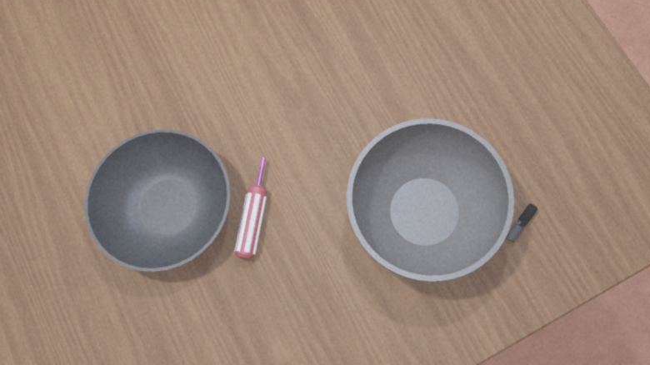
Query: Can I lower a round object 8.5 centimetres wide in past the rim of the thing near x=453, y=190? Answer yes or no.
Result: yes
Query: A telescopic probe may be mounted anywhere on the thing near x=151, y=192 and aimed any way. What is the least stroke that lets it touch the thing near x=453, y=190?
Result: approx. 11.7 centimetres
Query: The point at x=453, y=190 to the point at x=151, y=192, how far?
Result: approx. 31.5 centimetres
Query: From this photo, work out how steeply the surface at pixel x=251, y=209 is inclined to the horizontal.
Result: approx. 6°
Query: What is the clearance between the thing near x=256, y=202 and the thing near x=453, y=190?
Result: approx. 9.4 centimetres
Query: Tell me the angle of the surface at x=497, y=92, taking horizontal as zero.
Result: approx. 0°
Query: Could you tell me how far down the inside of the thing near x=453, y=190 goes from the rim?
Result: approx. 6.2 centimetres
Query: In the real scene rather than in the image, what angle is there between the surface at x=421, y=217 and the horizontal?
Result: approx. 0°
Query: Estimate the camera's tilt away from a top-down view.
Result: approx. 15°
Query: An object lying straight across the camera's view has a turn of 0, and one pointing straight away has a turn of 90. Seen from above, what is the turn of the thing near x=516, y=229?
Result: approx. 51°
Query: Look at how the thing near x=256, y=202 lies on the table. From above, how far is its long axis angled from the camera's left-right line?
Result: approx. 81°
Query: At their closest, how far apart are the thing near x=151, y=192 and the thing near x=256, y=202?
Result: approx. 1.9 centimetres
